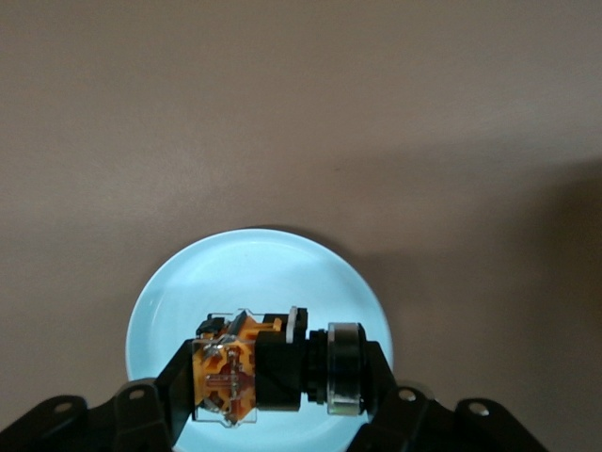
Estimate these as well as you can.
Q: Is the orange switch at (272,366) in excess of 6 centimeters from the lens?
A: yes
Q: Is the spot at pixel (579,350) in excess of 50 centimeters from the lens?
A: no
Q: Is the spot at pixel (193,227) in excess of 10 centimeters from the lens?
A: yes
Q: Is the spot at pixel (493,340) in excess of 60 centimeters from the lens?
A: no
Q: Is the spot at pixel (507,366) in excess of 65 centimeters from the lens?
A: no
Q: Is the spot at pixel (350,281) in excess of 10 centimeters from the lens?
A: yes
